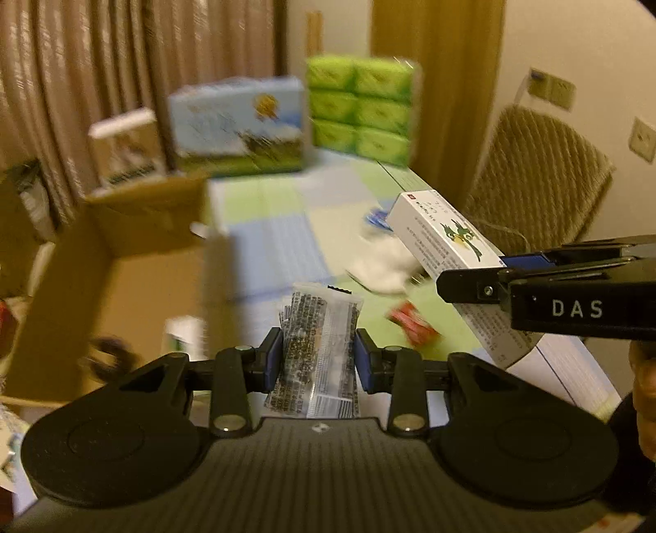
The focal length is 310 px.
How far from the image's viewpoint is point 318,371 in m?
0.136

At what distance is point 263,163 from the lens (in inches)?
25.04

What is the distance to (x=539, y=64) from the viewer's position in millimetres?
608

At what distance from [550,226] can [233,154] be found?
86.6 centimetres

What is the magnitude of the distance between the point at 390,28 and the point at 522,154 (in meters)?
0.533

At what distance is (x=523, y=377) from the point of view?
0.300 metres

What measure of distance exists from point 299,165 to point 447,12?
2.109 ft

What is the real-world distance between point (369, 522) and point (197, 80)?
155.2 cm

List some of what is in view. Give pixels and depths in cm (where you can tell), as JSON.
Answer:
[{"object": "red wrapper", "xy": [412, 323], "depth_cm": 35.8}, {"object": "clear printed sachet", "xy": [317, 348]}, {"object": "open cardboard box", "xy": [135, 262], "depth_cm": 44.4}]

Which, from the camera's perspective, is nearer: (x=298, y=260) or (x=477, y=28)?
(x=298, y=260)

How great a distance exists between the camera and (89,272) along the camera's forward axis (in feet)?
1.175

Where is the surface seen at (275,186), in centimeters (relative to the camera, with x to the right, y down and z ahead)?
(-9.5, -15.7, 62.6)

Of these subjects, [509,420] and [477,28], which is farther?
[477,28]

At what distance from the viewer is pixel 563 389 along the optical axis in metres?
0.276

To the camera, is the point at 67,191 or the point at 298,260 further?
the point at 67,191

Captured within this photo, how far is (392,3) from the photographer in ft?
1.821

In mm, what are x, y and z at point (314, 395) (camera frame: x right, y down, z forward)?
(-3, 60, 128)

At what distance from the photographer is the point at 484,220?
95.1cm
